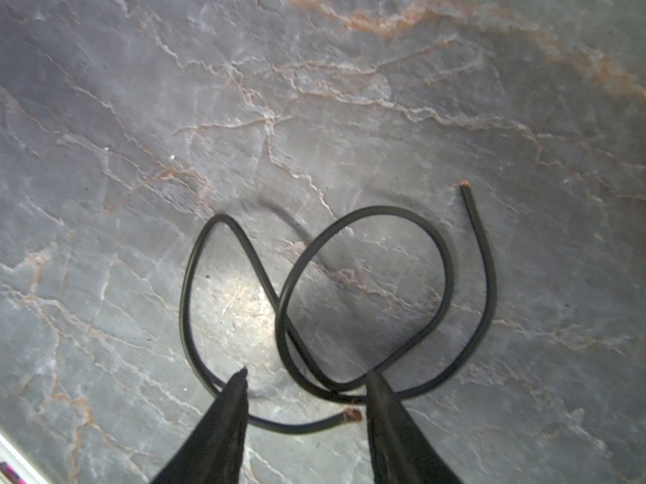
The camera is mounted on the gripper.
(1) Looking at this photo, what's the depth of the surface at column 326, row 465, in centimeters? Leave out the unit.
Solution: 12.5
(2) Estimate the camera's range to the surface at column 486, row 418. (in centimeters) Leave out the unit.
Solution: 11.8
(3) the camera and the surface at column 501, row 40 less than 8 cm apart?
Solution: No
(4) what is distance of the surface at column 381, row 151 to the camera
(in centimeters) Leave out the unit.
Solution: 11.3
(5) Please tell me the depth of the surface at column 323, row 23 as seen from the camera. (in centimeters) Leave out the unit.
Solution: 11.0
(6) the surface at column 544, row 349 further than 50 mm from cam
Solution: Yes
